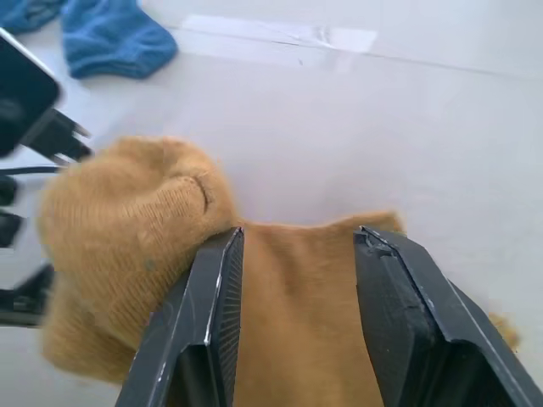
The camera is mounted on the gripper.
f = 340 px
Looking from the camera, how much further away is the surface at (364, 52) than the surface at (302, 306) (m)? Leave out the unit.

0.140

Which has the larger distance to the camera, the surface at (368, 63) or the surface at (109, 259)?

surface at (368, 63)

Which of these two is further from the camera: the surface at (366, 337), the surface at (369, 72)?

surface at (369, 72)

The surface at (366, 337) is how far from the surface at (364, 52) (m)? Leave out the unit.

0.235

